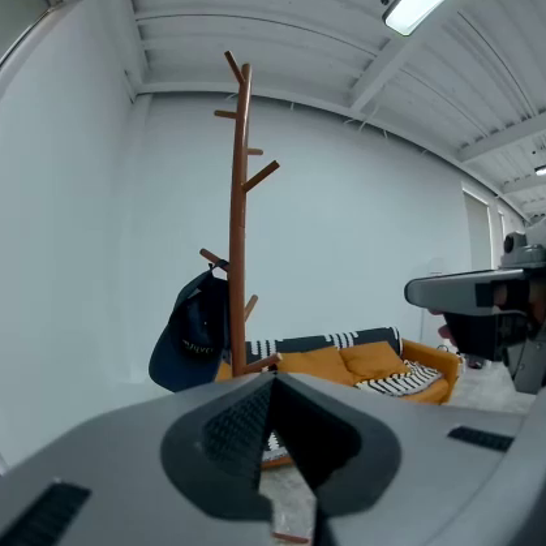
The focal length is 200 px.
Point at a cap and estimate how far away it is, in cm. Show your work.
Pixel: (190, 336)
Edge pixels: (170, 313), (229, 340)
Span in the image = √((229 − 170)² + (340 − 313)²) = 65 px
True span ≈ 13.0 cm
Depth = focal length × true span ÷ span in the image = 200 × 13.0 ÷ 65 = 40.0 cm
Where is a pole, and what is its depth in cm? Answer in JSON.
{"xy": [237, 206], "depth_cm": 36.8}
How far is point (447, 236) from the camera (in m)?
1.712
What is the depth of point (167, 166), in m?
1.108
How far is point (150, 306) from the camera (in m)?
1.116
